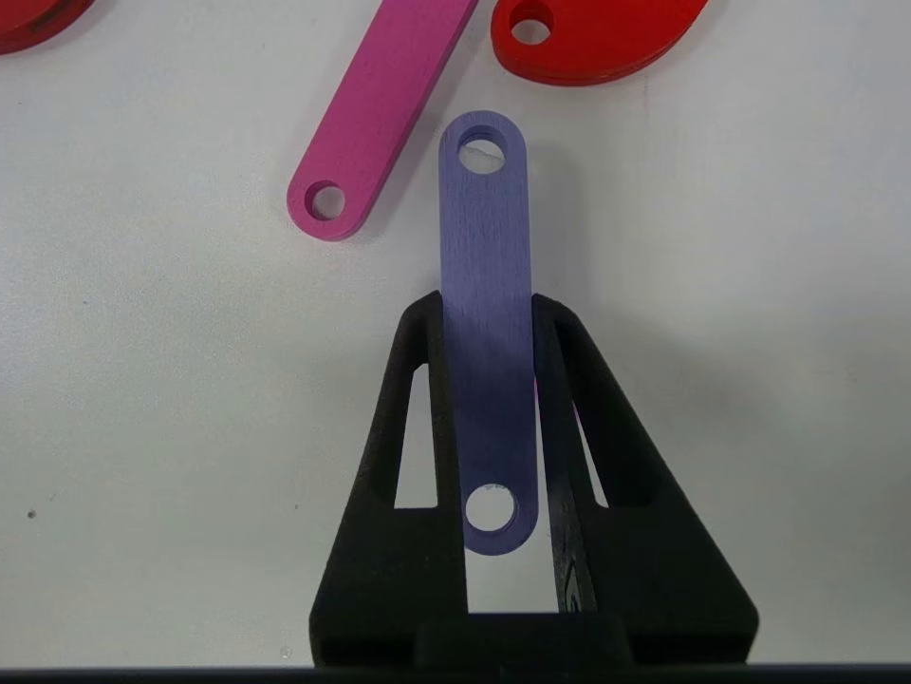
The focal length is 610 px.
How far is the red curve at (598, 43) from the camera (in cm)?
14.3
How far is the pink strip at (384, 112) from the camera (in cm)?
13.8
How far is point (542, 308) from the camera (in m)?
0.119
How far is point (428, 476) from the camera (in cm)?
14.6
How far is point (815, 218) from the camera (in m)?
0.147
